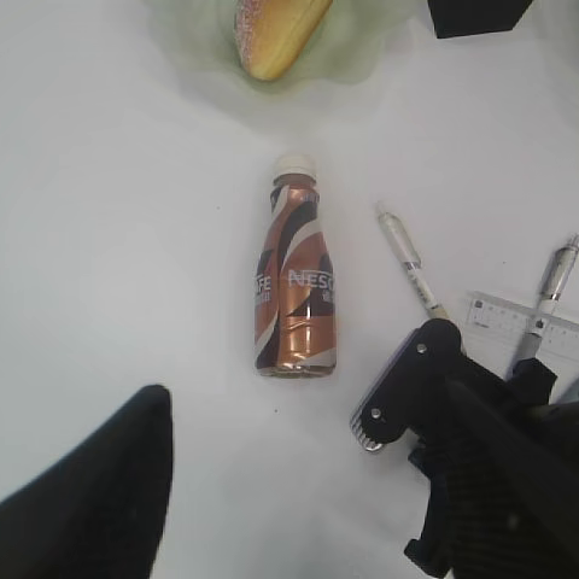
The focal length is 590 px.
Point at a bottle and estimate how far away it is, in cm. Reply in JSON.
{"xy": [294, 288], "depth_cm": 40.3}
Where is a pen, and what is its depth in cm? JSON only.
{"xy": [565, 258], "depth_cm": 47.9}
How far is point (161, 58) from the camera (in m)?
0.490
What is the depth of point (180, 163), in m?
0.473
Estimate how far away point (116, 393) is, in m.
0.431
